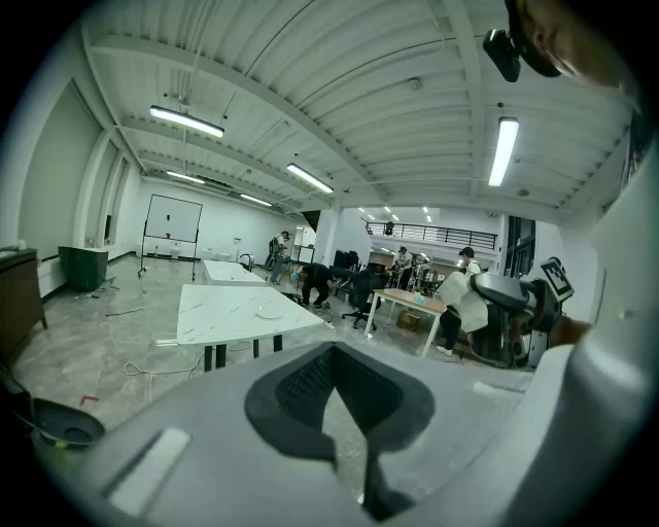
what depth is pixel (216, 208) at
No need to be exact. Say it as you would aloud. Four hundred sixty-four centimetres
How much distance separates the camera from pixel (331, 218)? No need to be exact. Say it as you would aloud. Five hundred nine centimetres
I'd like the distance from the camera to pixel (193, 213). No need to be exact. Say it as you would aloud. Two hundred eighty-two centimetres
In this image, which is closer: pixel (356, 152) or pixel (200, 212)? Pixel (356, 152)
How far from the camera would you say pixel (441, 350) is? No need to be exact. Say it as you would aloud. Two hundred three centimetres
